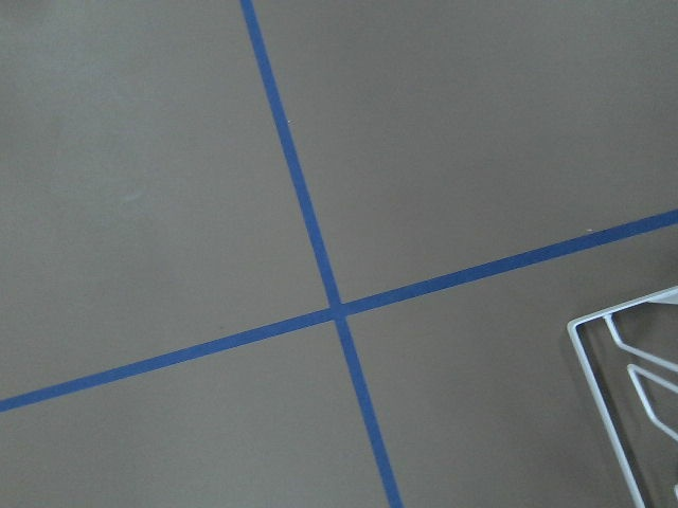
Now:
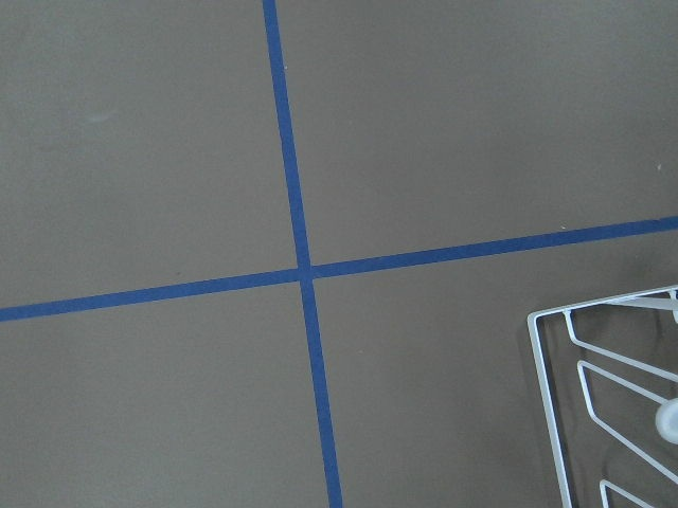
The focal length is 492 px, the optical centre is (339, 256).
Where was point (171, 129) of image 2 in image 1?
[196, 196]
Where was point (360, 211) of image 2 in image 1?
[381, 244]
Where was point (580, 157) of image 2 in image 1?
[596, 155]
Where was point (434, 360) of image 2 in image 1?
[477, 381]
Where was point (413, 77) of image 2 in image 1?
[413, 106]
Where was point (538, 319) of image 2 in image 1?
[578, 326]
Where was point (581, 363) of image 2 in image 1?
[631, 367]
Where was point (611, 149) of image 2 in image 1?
[629, 142]
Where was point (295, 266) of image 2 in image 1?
[326, 306]
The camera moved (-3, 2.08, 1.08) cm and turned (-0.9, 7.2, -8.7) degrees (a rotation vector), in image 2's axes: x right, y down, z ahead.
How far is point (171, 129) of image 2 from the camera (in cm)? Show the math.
In image 1: (196, 196)
Lens distortion: small
With the camera's turn undone = (196, 196) rotated by (0.9, -7.2, 8.7) degrees = (138, 158)
Shift in x = 138 - 171 = -33 px
Pixels from centre = 138 - 339 = -201 px
Depth = (focal length × move right - pixels from centre × move ahead) / shift = (492 × (-3) - (-201) × 1.08) / (-33) = (-1476 - (-217.08)) / (-33) = -1258.92 / (-33) = 38.1 cm
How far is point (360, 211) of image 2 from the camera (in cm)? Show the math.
In image 1: (381, 244)
Lens distortion: small
With the camera's turn undone = (381, 244) rotated by (0.9, -7.2, 8.7) degrees = (321, 238)
Shift in x = 321 - 360 = -39 px
Pixels from centre = 321 - 339 = -18 px
Depth = (focal length × move right - pixels from centre × move ahead) / shift = (492 × (-3) - (-18) × 1.08) / (-39) = (-1476 - (-19.44)) / (-39) = -1456.56 / (-39) = 37.3 cm
